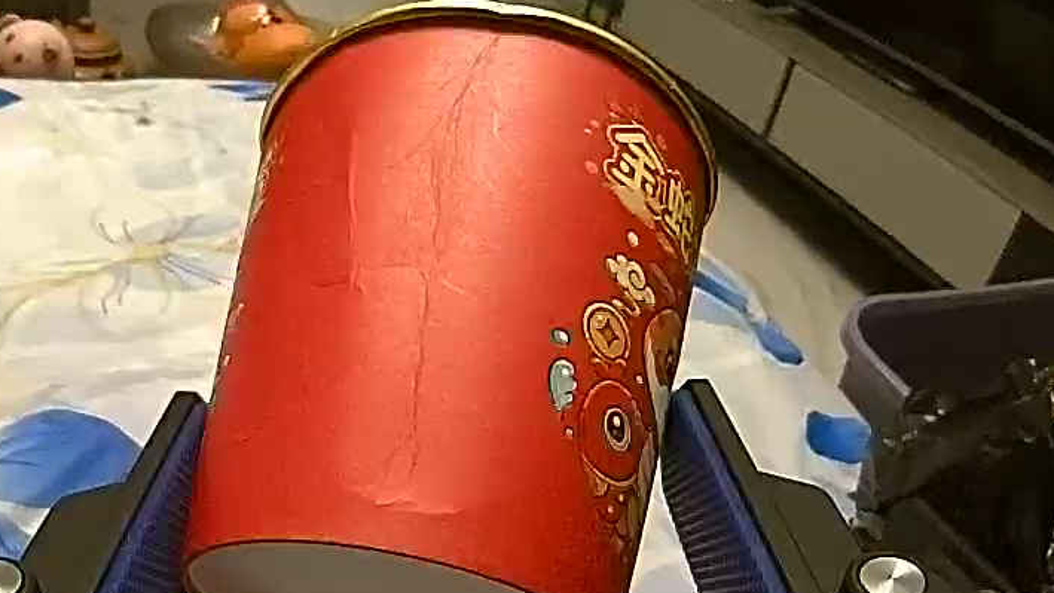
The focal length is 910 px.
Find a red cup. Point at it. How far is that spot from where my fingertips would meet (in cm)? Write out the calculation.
Where the fingertips would meet: pixel (440, 420), depth ≈ 13.1 cm
Red cup: pixel (482, 185), depth ≈ 10.9 cm
Forward = object depth - fingertip depth = 10.9 - 13.1 = -2.2 cm
Right of the fingertips ≈ 0.5 cm
Down from the fingertips ≈ -3.5 cm
Total distance = √(forward² + right² + down²) = √((-2.2)² + 0.5² + (-3.5)²) = 4.2 cm
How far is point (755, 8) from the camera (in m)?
2.273
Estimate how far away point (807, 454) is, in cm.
27.5
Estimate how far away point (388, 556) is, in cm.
8.3
